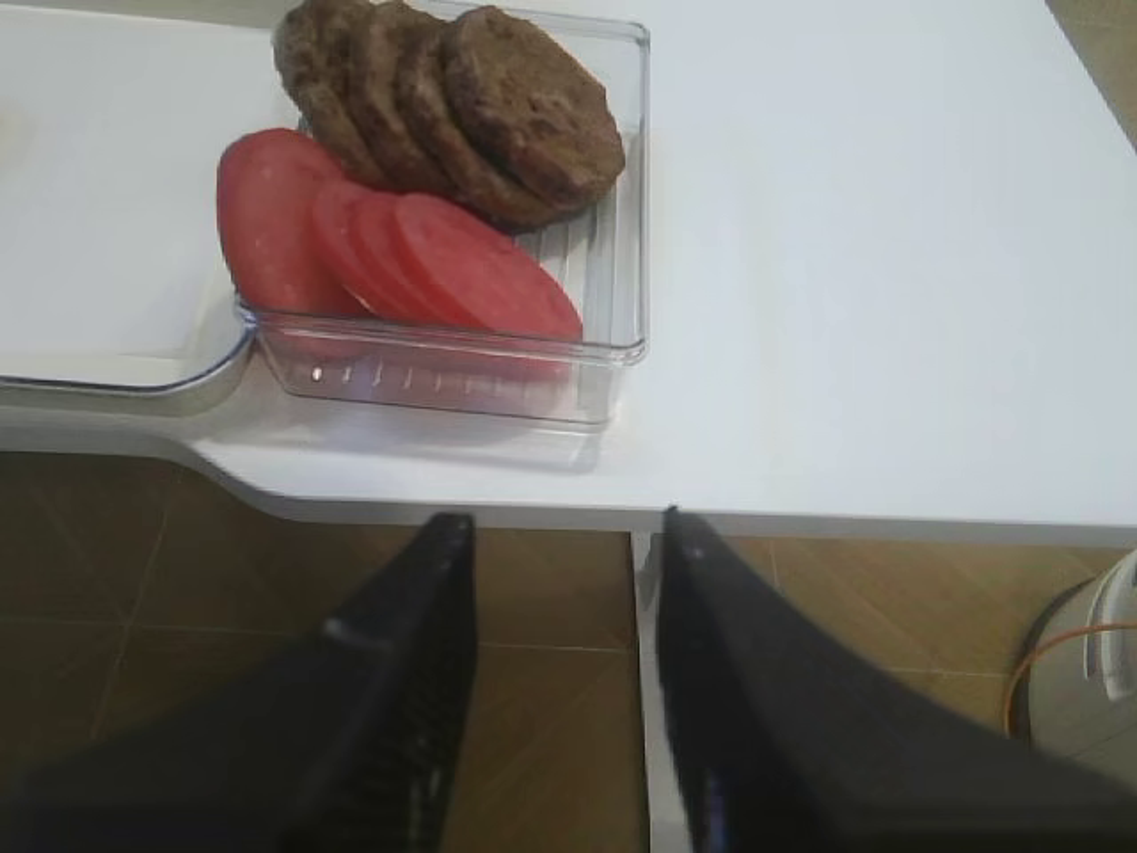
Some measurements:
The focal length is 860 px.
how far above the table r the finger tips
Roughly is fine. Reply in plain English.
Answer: I'd estimate 148 mm.
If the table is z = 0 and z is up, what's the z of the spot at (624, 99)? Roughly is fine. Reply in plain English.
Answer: It's 22 mm up.
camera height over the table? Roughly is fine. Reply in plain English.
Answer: It's 264 mm up.
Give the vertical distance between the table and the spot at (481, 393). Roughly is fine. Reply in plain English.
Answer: It's 16 mm up.
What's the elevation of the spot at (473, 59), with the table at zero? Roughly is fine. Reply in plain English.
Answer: Its height is 68 mm.
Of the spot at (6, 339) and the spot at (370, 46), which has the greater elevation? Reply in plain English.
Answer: It's the spot at (370, 46).
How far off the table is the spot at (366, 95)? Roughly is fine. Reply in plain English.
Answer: Its height is 58 mm.
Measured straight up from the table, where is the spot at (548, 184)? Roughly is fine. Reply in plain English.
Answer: Its height is 37 mm.
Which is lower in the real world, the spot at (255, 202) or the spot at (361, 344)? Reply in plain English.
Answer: It's the spot at (361, 344).
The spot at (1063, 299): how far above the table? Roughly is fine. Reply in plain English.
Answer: Its height is 0 mm.
